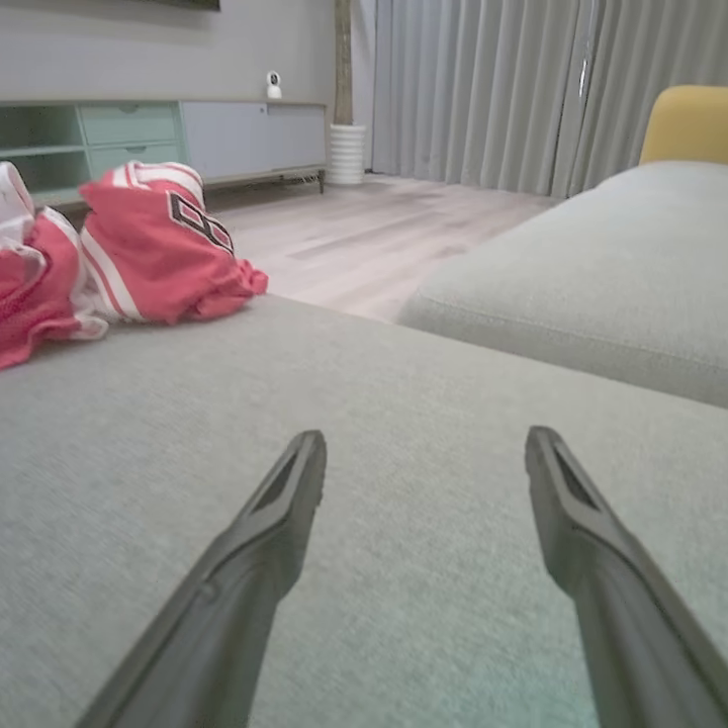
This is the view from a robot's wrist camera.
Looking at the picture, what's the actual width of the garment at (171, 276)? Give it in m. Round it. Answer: 0.10 meters.
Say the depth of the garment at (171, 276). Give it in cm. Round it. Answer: 35 centimeters.
